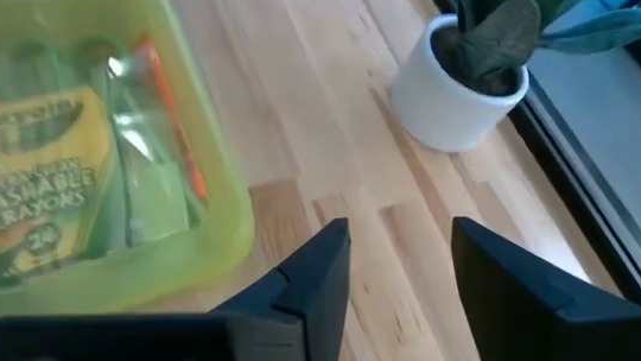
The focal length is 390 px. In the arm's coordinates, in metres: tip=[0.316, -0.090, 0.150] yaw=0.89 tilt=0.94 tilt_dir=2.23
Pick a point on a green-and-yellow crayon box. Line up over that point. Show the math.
Green-and-yellow crayon box: pixel (44, 190)
Where the gripper would land: (305, 327)
Gap right in the image ≈ -0.145 m
Gap up in the image ≈ 0.050 m
Image right, in the arm's axes = (cos(yaw), sin(yaw)) = (cos(0.89), sin(0.89)) = (0.629, 0.777)
Image up, in the arm's axes = (-sin(yaw), cos(yaw)) = (-0.777, 0.629)
Move = gap right × image right + gap up × image up = -0.145 × (0.629, 0.777) + 0.050 × (-0.777, 0.629) = (-0.130, -0.081) m
New position = tip + move = (0.316, -0.090) + (-0.130, -0.081) = (0.186, -0.171) m
Distance to move = √((-0.130)² + (-0.081)²) = 0.153 m
Lined up before moving (within 0.02 m)? 0.153 ≥ 0.02, so no
